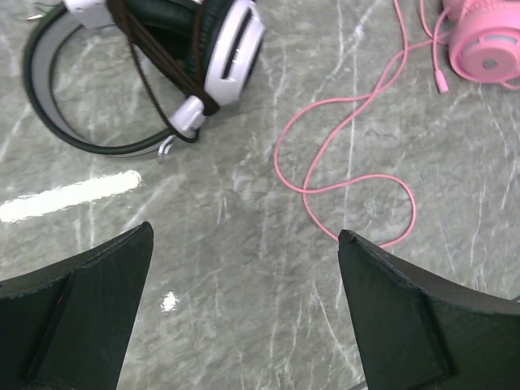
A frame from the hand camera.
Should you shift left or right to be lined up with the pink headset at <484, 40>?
right
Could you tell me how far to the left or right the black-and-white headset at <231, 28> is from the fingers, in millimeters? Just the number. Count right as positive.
-18
